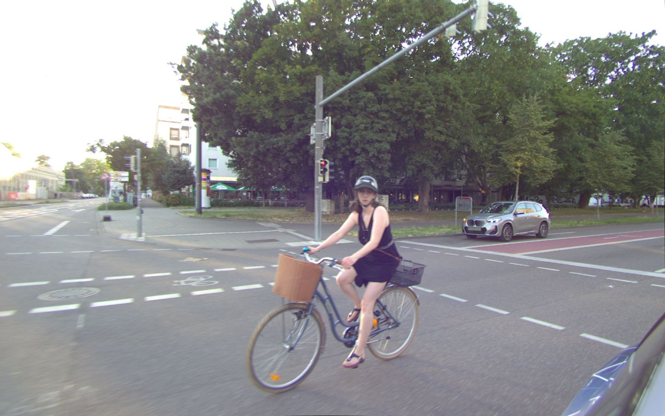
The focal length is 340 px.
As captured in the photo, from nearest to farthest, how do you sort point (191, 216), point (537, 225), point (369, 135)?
point (537, 225)
point (369, 135)
point (191, 216)

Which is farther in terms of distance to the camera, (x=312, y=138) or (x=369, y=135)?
(x=369, y=135)

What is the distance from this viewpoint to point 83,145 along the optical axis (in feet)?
136

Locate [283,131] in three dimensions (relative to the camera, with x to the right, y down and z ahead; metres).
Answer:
(-2.39, -3.75, 18.51)

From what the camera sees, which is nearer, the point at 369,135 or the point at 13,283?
the point at 13,283

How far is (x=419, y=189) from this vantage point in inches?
1079

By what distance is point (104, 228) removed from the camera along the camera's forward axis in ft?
54.9

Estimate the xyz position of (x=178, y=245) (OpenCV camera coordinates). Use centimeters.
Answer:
(-519, 140, 1195)

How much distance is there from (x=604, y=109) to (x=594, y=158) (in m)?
7.54

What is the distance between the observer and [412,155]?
19895 mm

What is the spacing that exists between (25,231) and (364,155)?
15.4 meters

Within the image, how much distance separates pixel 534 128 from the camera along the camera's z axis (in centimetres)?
1939

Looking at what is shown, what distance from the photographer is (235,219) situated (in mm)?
21068

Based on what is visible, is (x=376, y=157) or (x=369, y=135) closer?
(x=369, y=135)

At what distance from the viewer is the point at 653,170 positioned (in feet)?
105

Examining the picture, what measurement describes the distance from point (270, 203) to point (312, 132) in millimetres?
31117

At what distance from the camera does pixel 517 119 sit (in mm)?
20417

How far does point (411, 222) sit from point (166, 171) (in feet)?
123

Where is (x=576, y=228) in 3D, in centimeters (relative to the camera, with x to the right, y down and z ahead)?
(1396, 131, 1930)

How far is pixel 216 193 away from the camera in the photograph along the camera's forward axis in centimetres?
5090

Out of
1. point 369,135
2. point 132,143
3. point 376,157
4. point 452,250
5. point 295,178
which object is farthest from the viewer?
point 132,143

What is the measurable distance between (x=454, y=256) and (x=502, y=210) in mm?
7755

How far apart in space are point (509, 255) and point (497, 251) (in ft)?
3.54
